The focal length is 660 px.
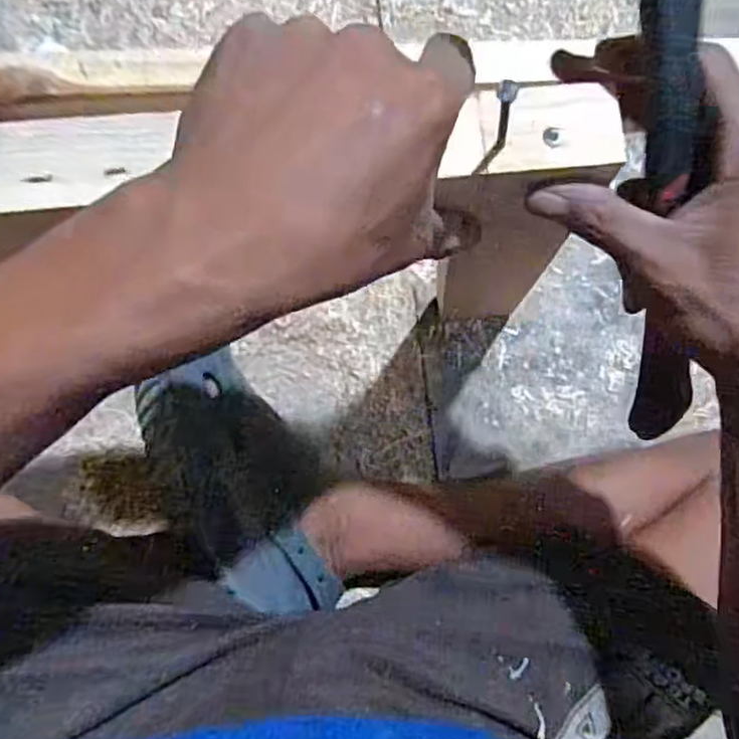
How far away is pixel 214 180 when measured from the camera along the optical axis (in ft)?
0.689

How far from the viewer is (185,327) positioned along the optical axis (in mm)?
209

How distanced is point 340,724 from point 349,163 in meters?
0.311

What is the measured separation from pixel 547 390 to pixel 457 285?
126mm

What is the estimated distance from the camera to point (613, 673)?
44.4 cm

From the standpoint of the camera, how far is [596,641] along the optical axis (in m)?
0.450

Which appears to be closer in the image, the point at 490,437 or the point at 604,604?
the point at 604,604

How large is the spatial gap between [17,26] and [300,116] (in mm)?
541

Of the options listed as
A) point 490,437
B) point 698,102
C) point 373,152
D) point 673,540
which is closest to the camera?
point 373,152

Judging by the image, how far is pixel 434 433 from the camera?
591 mm

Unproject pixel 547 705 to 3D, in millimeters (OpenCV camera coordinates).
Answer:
(122, 224, 445)

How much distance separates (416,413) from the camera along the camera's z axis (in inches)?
23.44

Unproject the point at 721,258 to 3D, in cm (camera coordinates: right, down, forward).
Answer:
(14.0, -4.4, 24.3)

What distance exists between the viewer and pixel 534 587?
483 mm

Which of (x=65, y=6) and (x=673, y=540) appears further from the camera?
(x=65, y=6)

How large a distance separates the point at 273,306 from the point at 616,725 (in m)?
0.398

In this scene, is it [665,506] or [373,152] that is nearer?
[373,152]

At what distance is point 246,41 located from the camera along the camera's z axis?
22.6cm

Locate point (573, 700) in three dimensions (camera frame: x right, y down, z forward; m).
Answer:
(0.140, 0.221, 0.444)

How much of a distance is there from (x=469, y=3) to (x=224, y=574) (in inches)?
21.21

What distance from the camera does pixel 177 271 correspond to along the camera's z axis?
206 millimetres

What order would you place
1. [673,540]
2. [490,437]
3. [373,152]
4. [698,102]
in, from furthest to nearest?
[490,437] → [673,540] → [698,102] → [373,152]

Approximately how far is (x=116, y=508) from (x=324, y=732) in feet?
1.003
